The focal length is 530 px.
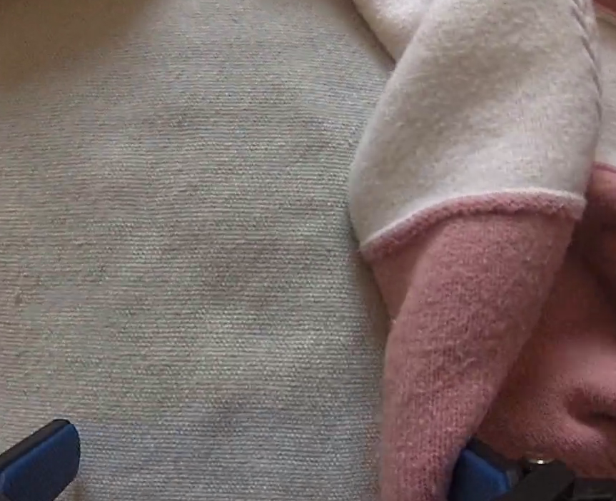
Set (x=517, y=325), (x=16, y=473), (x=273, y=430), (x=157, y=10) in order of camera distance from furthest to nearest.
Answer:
(x=157, y=10) > (x=273, y=430) > (x=517, y=325) > (x=16, y=473)

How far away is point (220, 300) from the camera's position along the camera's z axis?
154 millimetres

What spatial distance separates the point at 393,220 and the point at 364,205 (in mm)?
12

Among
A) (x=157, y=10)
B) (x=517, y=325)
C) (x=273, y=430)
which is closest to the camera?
(x=517, y=325)

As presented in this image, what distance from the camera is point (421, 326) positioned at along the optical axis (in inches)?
5.08

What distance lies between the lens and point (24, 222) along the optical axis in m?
0.153

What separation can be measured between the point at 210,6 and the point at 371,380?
0.137 metres

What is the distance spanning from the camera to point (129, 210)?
156mm

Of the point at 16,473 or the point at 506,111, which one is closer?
the point at 16,473

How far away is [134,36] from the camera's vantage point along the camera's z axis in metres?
0.168

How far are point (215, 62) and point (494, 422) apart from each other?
0.475 feet

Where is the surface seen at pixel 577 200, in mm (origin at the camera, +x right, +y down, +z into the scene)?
(73, -15, 130)

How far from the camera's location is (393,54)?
172mm

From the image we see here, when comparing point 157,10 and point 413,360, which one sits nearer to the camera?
point 413,360

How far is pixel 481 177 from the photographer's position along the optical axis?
0.132 m

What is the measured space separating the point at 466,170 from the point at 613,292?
0.076m

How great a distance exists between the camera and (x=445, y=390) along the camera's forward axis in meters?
0.122

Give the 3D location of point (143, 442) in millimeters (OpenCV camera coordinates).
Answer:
(-48, 56, 143)

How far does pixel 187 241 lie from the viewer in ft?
0.512

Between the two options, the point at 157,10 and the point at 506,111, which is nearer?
the point at 506,111

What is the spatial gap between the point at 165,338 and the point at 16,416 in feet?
0.181

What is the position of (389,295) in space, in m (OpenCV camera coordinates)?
(0.023, 0.012, 0.150)

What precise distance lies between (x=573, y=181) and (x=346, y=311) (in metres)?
0.075
